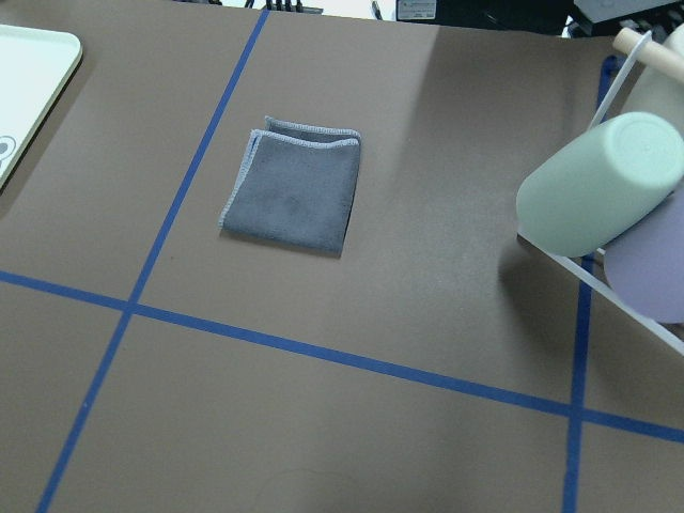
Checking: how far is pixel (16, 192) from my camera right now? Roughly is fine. About 21 inches
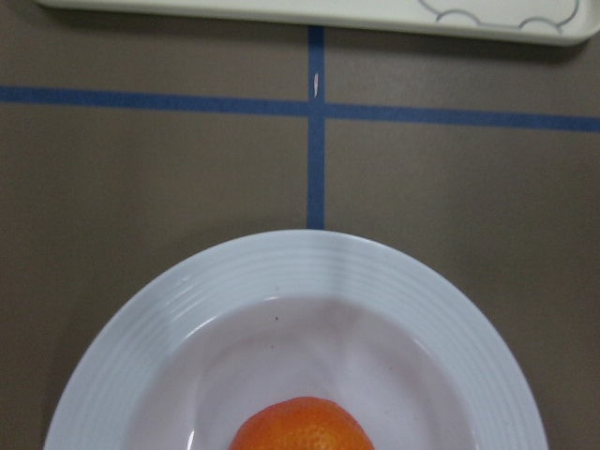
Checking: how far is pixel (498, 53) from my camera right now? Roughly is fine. About 11 inches
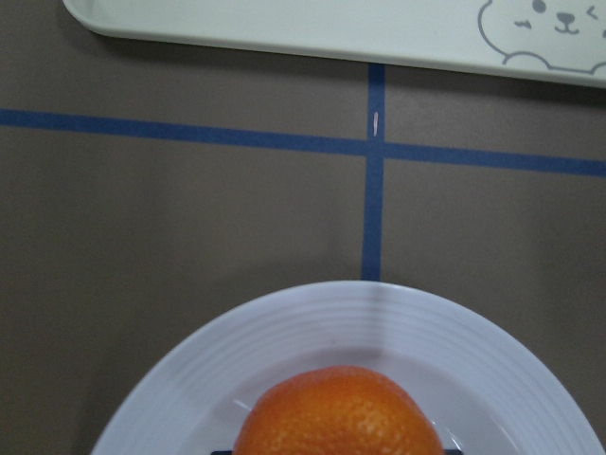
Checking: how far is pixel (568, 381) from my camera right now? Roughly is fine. About 9 inches
